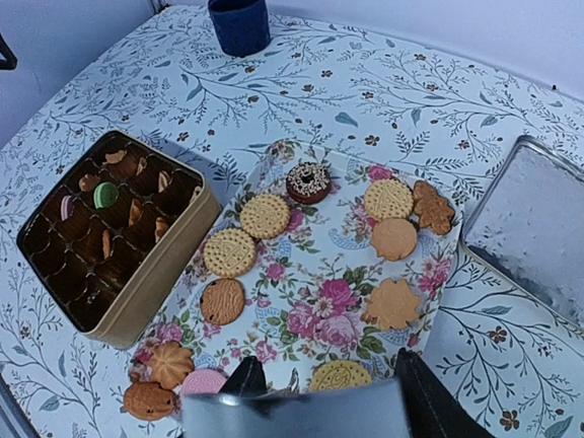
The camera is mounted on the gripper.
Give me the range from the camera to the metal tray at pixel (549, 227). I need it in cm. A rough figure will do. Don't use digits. thirty centimetres
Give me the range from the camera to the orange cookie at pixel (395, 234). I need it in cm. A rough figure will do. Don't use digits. thirty centimetres
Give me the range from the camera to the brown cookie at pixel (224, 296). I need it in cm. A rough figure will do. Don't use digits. twenty-eight centimetres
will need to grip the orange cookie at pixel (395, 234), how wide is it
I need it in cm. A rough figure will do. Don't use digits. four centimetres
